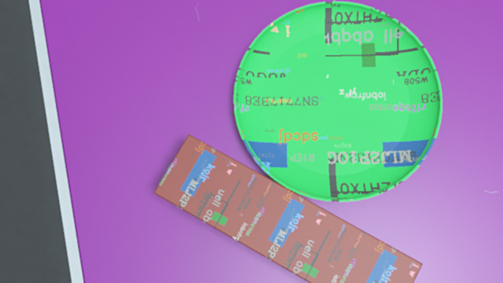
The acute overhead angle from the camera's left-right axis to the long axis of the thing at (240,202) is 29°.
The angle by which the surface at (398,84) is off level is 0°.
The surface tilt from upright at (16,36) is 0°.
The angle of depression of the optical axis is 79°.
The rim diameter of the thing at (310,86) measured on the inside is 6 in.
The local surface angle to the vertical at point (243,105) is 56°.
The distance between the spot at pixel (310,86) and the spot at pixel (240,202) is 5 in.
